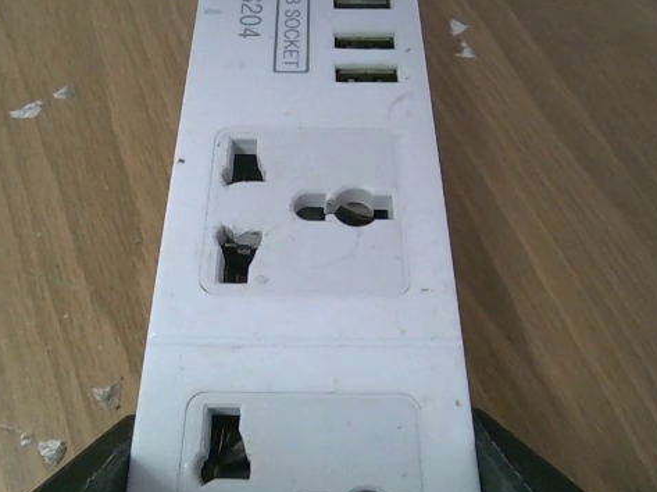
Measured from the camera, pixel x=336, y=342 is 9 centimeters away.
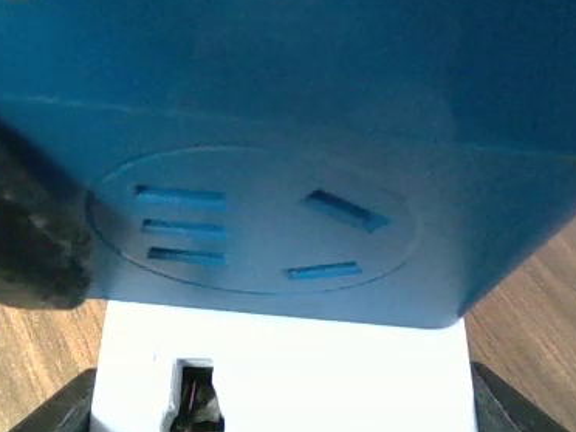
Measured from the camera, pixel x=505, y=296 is 12 centimeters away.
